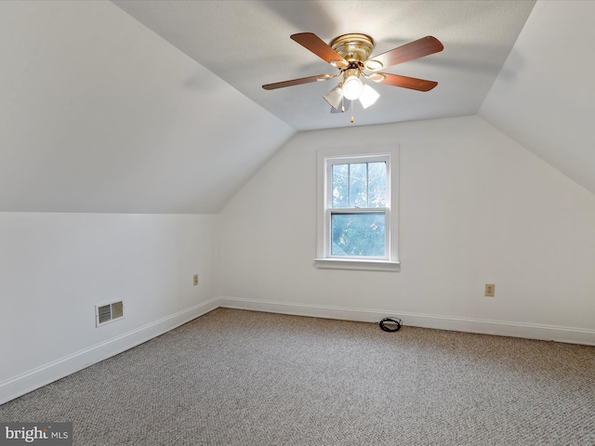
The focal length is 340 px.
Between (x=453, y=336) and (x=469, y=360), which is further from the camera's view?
(x=453, y=336)

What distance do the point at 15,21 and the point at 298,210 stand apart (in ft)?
9.37

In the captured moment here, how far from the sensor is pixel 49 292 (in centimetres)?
232

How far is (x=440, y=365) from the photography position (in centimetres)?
257

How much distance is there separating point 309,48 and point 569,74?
1.39 metres

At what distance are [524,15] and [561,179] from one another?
192cm

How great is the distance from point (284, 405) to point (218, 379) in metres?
0.56

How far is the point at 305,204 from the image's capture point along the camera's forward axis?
3.86 meters

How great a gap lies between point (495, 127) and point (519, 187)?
0.59m

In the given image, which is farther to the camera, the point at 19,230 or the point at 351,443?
the point at 19,230

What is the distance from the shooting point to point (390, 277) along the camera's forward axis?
139 inches

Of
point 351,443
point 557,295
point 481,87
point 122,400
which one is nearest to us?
point 351,443

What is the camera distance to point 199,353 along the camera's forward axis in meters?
2.79

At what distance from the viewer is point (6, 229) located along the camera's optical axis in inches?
81.7

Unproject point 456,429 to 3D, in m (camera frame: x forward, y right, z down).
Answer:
(1.82, 0.85, 1.12)

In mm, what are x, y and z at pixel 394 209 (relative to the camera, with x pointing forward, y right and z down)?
(3514, 1012, -140)

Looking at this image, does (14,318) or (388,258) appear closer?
(14,318)

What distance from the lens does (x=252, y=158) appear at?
3666 millimetres

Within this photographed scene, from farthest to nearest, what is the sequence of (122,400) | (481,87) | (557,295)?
1. (557,295)
2. (481,87)
3. (122,400)

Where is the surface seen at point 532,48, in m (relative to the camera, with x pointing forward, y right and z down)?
(1.84, 1.28, -0.95)

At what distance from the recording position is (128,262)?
295 cm

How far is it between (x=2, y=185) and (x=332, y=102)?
1966 mm

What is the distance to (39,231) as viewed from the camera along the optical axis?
226 centimetres
